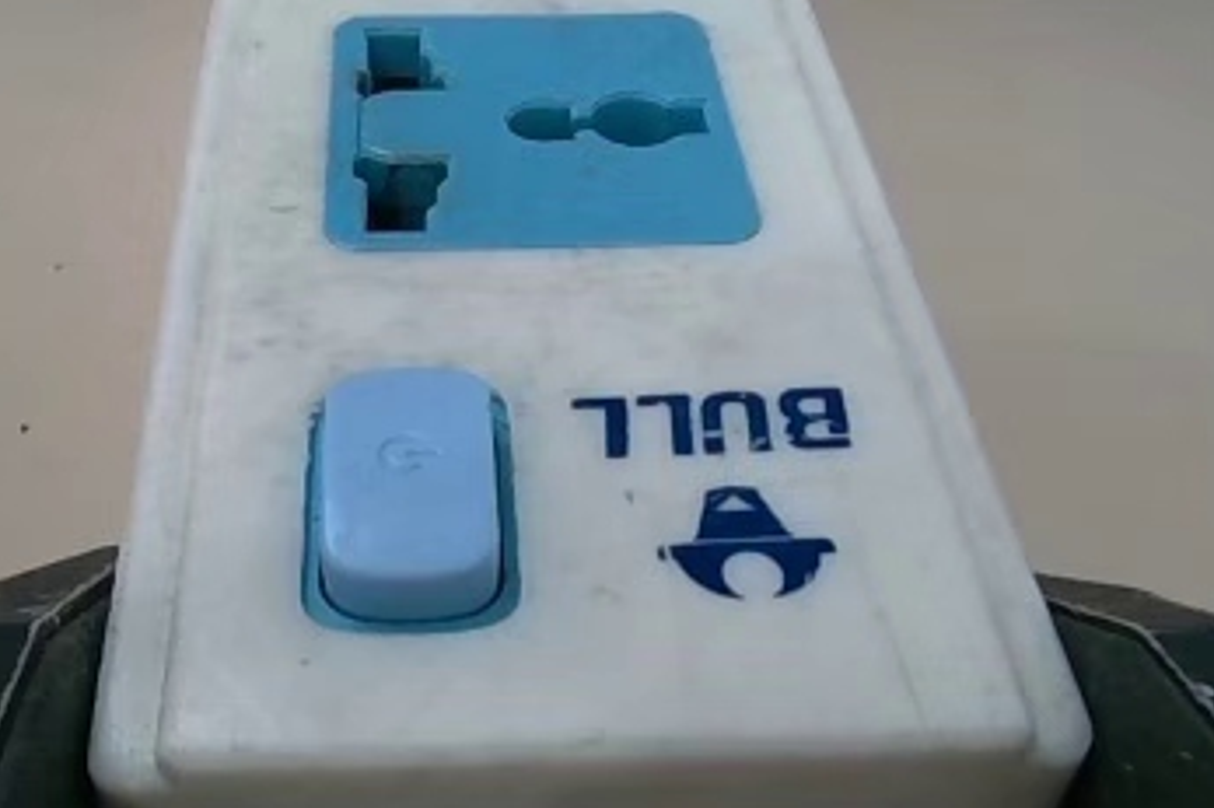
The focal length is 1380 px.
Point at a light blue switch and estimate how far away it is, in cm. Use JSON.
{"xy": [411, 494], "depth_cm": 7.8}
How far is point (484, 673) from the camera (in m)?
0.075
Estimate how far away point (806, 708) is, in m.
0.074
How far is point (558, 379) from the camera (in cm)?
8.9
